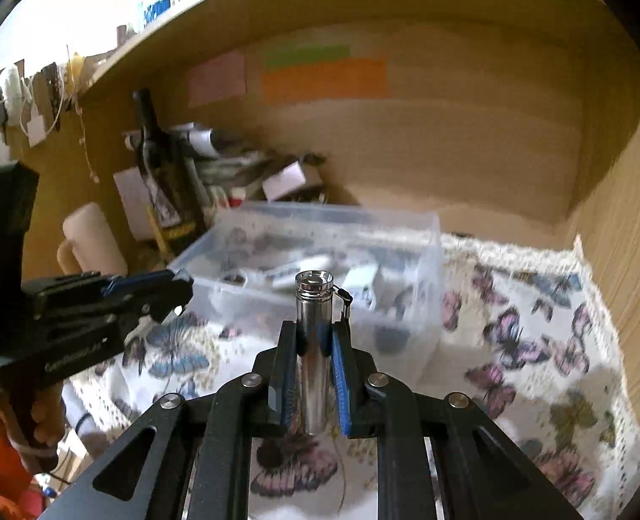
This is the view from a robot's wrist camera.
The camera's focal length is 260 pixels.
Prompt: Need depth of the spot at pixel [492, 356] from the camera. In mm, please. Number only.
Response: 197

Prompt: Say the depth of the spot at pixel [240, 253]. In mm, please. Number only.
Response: 373

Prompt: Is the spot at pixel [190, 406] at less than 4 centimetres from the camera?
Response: No.

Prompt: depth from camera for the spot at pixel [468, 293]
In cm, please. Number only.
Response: 26.7

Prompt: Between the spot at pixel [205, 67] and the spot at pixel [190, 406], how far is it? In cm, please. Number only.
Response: 53.9

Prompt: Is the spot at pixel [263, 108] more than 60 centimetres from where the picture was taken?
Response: No.

